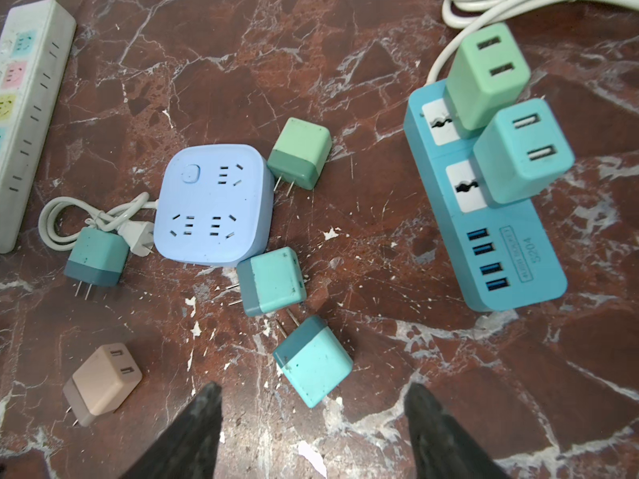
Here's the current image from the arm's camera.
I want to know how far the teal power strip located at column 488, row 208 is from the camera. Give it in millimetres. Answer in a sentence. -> In camera coordinates, the teal power strip located at column 488, row 208 has a depth of 184 mm.
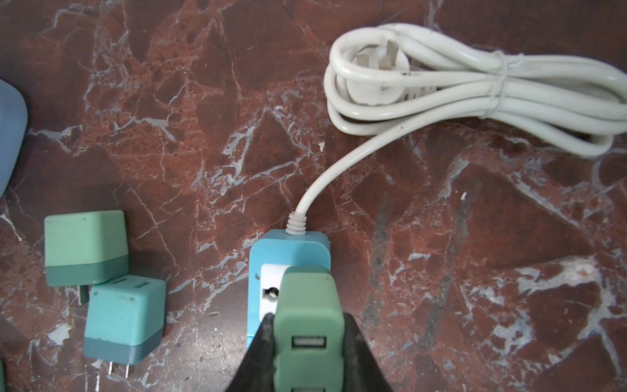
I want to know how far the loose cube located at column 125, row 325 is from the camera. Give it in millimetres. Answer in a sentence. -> In camera coordinates, the loose cube located at column 125, row 325 has a depth of 145 mm.
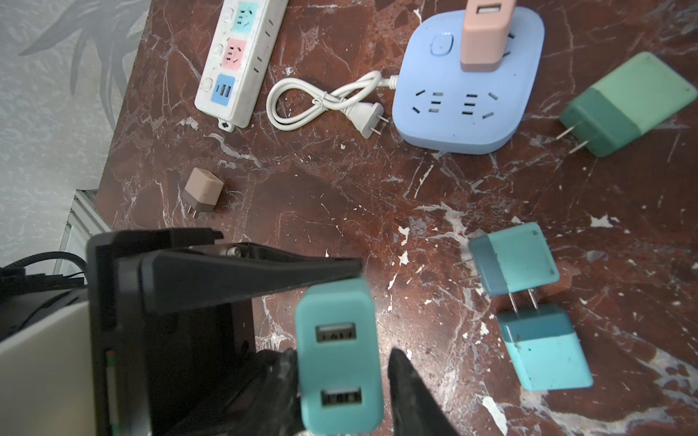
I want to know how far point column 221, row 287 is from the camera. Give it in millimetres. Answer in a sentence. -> In camera coordinates, point column 221, row 287 has a depth of 93 mm.
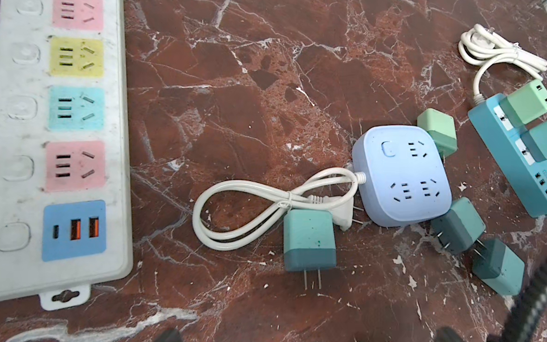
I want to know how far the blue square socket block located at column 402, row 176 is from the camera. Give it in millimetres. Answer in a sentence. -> In camera coordinates, the blue square socket block located at column 402, row 176 has a depth of 308 mm.
